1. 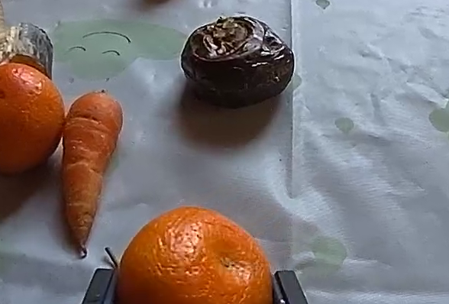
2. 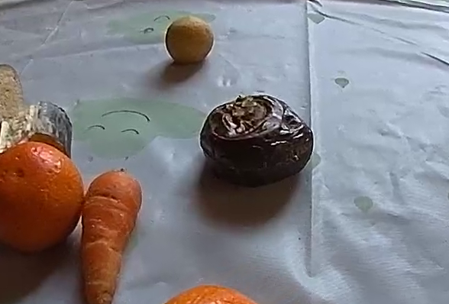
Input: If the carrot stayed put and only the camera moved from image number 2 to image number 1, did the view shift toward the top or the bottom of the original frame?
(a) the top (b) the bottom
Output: (b)
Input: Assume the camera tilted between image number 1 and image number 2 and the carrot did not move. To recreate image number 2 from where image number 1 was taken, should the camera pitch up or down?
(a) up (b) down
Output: (a)
